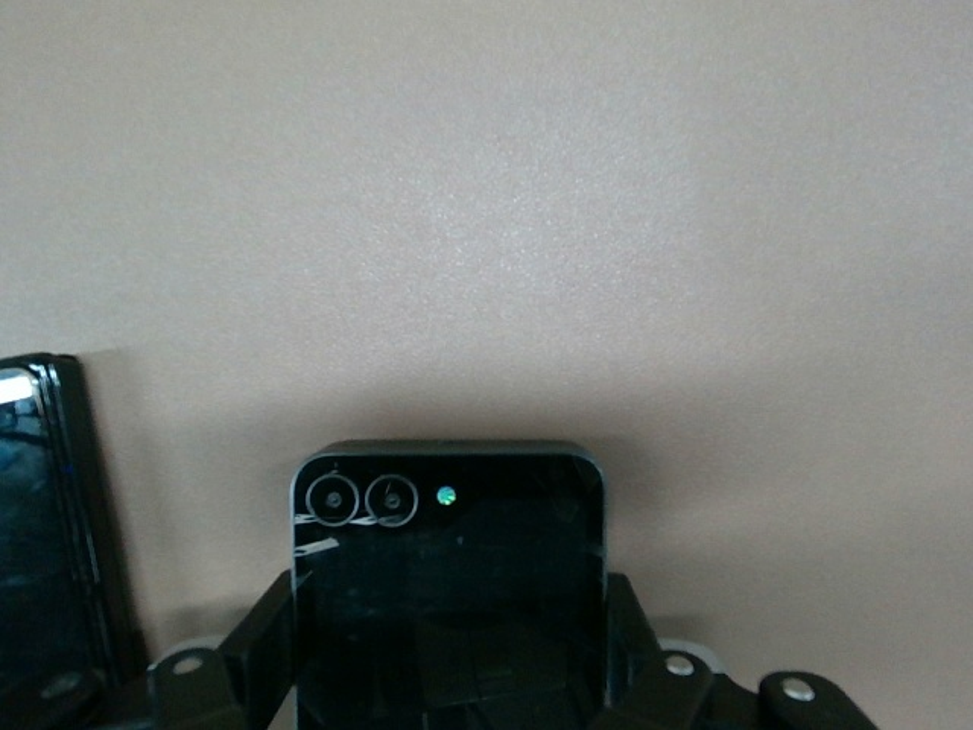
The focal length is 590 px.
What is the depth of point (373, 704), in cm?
12.9
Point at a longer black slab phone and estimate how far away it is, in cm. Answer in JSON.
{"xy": [450, 555], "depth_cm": 12.9}
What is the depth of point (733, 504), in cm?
14.6
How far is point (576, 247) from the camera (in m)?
0.143
